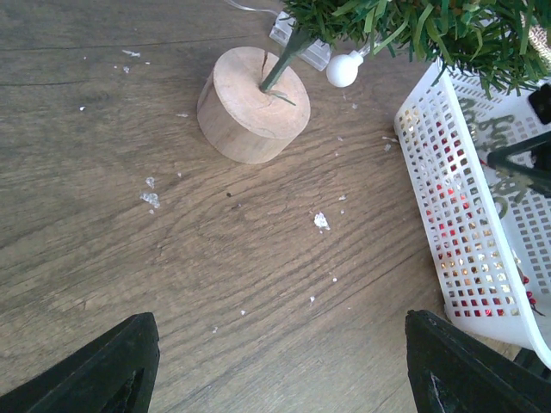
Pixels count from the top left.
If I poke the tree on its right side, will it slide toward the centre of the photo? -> yes
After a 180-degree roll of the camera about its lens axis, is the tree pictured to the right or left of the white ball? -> left
